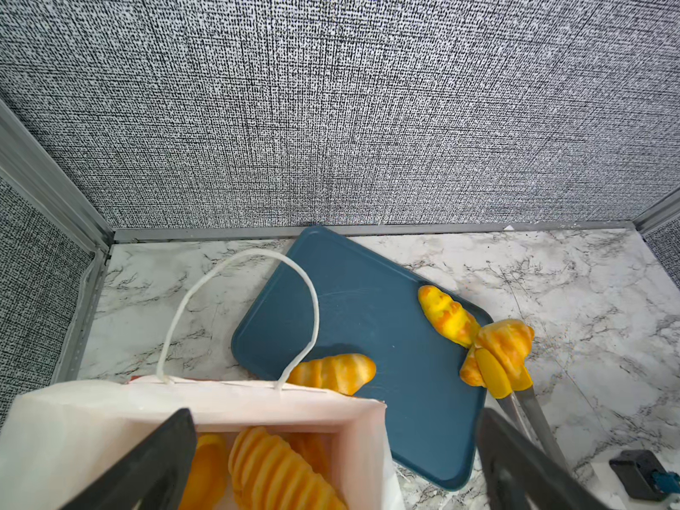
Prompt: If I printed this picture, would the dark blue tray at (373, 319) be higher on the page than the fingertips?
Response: yes

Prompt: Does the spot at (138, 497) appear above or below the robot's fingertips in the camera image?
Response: below

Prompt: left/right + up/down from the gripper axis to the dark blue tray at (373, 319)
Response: 8 cm to the right; 21 cm down

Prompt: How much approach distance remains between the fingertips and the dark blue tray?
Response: 31 cm

